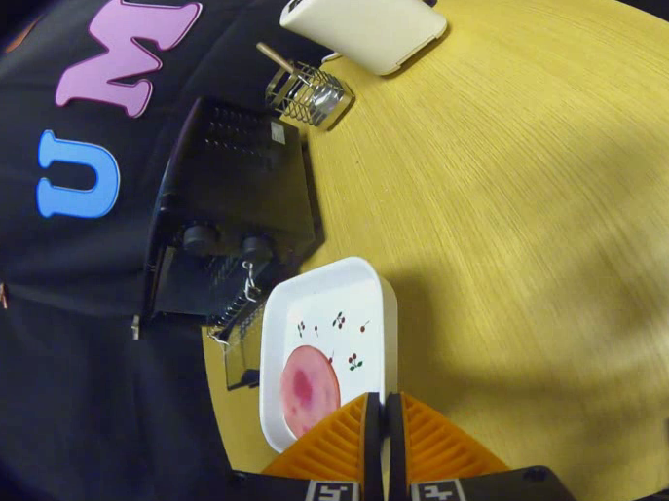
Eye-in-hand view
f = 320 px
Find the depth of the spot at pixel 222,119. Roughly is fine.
38 centimeters
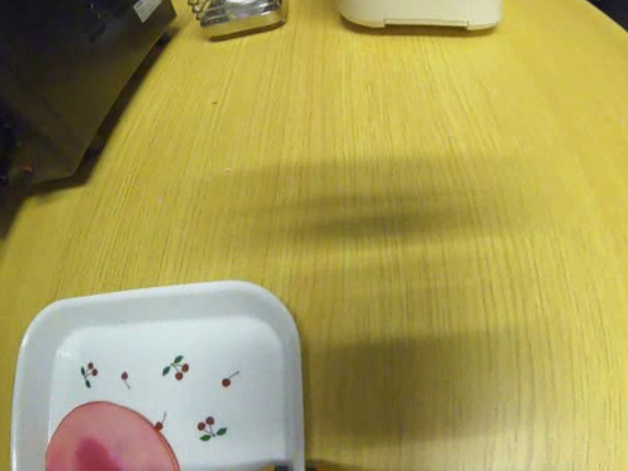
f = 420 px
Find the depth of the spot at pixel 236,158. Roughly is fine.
23 centimeters
